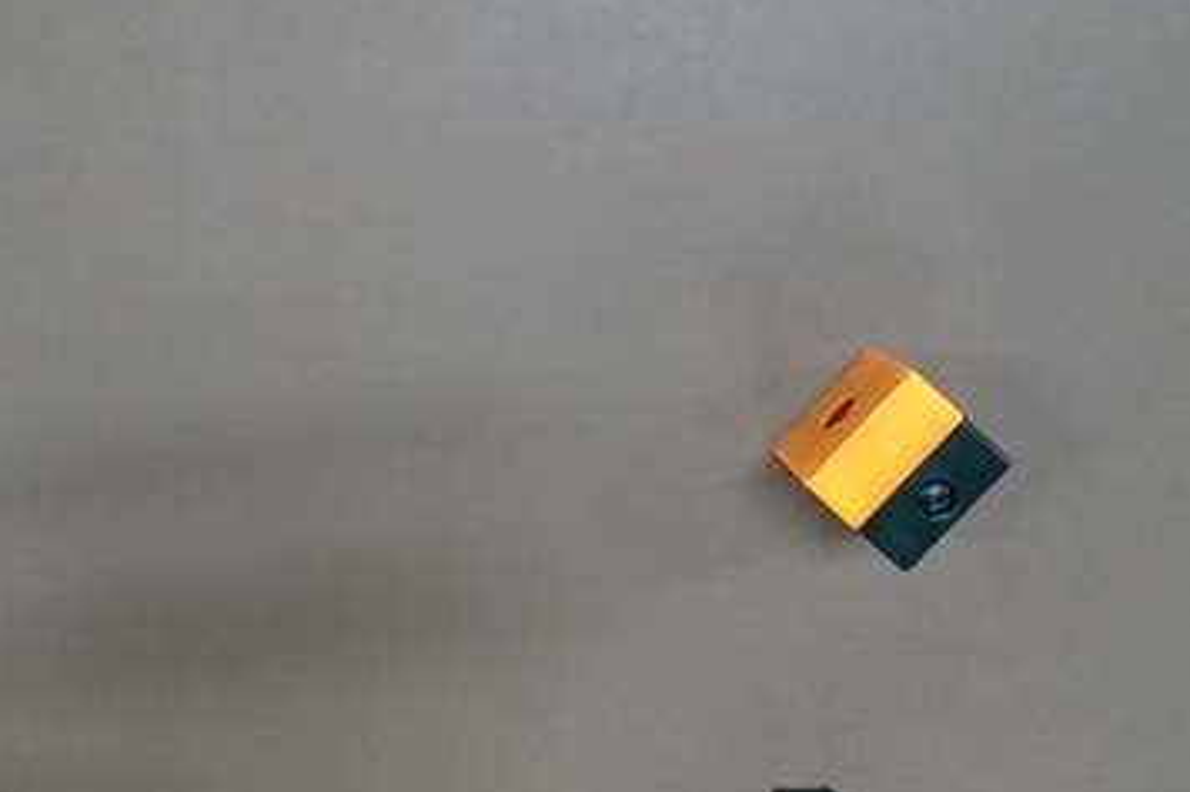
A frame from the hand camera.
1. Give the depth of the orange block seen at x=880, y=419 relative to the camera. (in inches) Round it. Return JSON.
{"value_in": 23}
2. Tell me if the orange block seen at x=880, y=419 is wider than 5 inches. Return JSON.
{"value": false}
